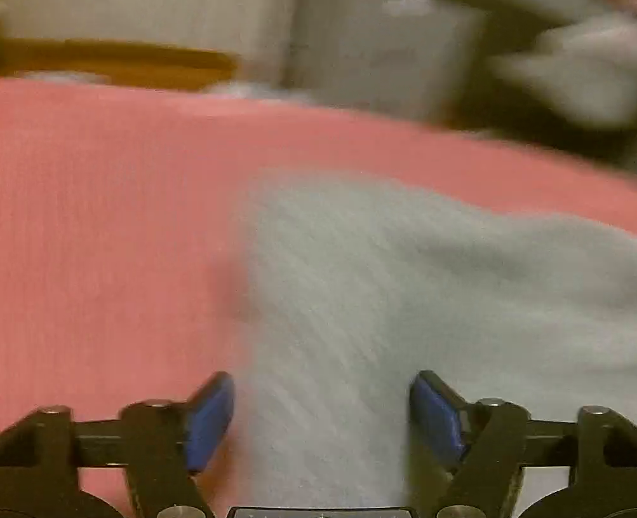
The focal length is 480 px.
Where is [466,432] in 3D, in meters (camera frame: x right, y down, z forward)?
(0.033, 0.039, 0.097)

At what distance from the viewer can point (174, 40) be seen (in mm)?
1579

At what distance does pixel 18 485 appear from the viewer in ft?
0.194

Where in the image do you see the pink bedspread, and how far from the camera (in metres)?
(2, 259), 0.237 metres

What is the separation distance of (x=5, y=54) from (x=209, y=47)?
2.977 ft

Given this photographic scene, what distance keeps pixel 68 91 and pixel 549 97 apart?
1314 millimetres

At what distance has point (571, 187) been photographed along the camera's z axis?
459 mm

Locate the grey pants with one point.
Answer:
(478, 303)

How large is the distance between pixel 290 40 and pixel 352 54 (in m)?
0.291

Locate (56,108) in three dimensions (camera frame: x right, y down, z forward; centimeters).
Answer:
(-23.7, -13.8, 36.5)

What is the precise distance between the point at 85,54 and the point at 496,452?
6.409 feet

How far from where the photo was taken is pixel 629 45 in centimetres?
94.7

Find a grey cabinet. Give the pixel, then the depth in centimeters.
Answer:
[383,36], 120.2 centimeters

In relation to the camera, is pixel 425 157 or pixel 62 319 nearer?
pixel 62 319

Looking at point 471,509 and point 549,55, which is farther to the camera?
point 549,55

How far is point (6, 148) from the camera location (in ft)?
1.028

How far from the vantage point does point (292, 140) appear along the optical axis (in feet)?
1.265

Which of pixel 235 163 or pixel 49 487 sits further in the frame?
pixel 235 163

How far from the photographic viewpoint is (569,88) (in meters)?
1.130

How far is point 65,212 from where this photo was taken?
0.275 metres
